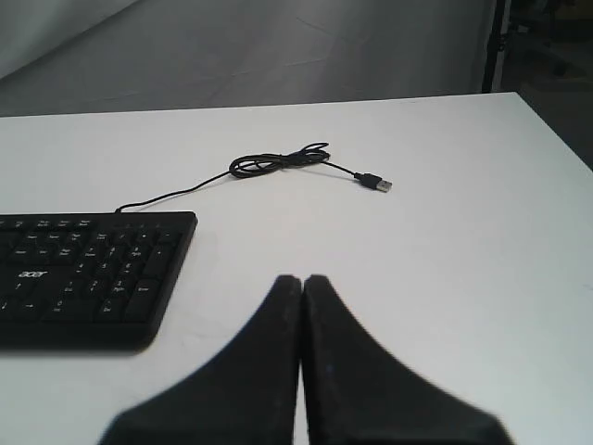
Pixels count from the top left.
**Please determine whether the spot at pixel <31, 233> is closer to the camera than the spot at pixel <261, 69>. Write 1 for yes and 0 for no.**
1

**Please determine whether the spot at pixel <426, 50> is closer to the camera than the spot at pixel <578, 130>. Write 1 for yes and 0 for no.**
1

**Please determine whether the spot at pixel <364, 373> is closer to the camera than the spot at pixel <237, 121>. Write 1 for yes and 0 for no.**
1

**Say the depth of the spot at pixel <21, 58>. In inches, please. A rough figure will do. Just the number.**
40

